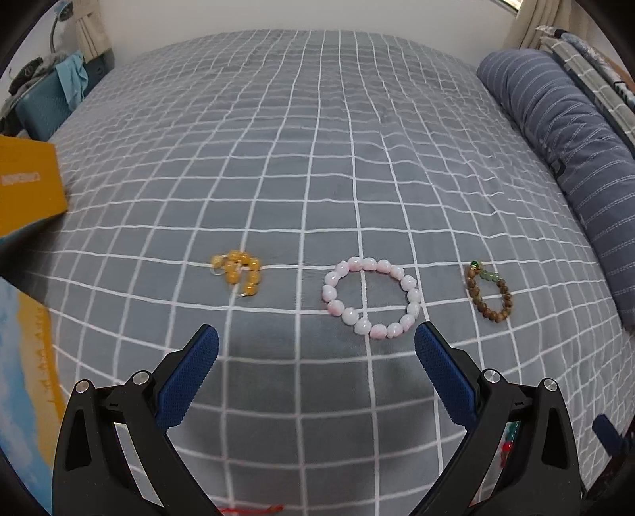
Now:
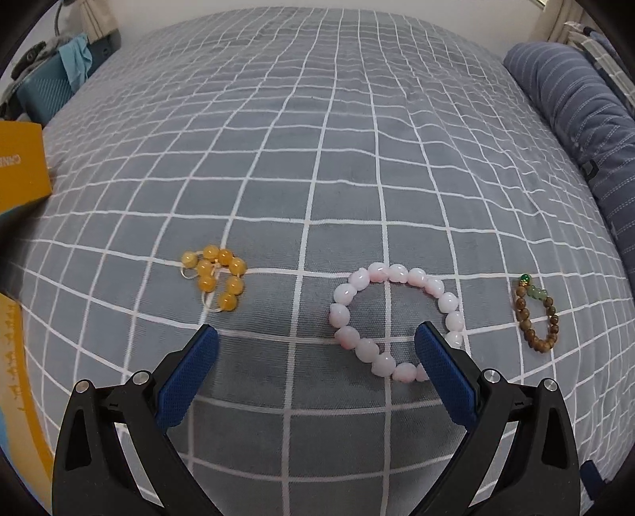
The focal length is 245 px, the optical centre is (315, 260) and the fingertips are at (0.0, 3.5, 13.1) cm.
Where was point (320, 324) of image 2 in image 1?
[317, 300]
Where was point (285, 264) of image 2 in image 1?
[289, 261]
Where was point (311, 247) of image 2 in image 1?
[307, 248]
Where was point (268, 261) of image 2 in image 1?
[276, 259]
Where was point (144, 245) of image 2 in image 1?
[177, 252]
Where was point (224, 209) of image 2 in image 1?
[240, 223]
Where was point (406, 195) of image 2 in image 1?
[376, 207]
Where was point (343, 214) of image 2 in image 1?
[329, 224]
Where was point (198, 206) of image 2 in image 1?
[218, 221]
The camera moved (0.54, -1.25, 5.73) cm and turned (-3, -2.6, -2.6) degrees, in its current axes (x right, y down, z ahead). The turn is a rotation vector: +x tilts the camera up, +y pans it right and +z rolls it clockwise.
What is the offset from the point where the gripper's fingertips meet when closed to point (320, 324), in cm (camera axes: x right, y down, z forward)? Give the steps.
Same point in image 1: (317, 300)
Lens distortion: small
With the camera's turn undone = (317, 300) rotated by (3, 2.6, 2.6) degrees = (327, 287)
Disparity in y = 287 - 324 = -37 px
Pixels from centre = 287 - 260 = 27 px
Depth = (focal length * move down - pixels from centre * move ahead) / disparity = (245 * (-1.25) - 27 * 5.73) / (-37) = (-306.25 - 154.71) / (-37) = -460.96 / (-37) = 12.5 cm
Right of the camera = (x - centre x) * depth / focal length = (320 - 315) * 12.5 / 245 = 0.3 cm
Down from the camera = (y - centre y) * depth / focal length = (324 - 260) * 12.5 / 245 = 3.3 cm
Offset = (right, down, depth) - fingertips = (0.3, 3.3, 12.5) - (0.0, 3.5, 13.1) = (0.3, -0.2, -0.6) cm
Would closing now pinch that exact spot? yes
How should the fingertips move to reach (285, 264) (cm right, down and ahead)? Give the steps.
Same point in image 1: (289, 261)
Lens distortion: small
With the camera's turn undone = (289, 261) rotated by (3, 2.6, 2.6) degrees = (300, 247)
Disparity in y = 247 - 264 = -17 px
Pixels from centre = 247 - 260 = -13 px
Depth = (focal length * move down - pixels from centre * move ahead) / disparity = (245 * (-1.25) - (-13) * 5.73) / (-17) = (-306.25 - (-74.49)) / (-17) = -231.76 / (-17) = 13.6 cm
Right of the camera = (x - centre x) * depth / focal length = (285 - 315) * 13.6 / 245 = -1.7 cm
Down from the camera = (y - centre y) * depth / focal length = (264 - 260) * 13.6 / 245 = 0.2 cm
Offset = (right, down, depth) - fingertips = (-1.7, 0.2, 13.6) - (0.0, 3.5, 13.1) = (-1.7, -3.3, 0.5) cm
Would closing now pinch that exact spot? no
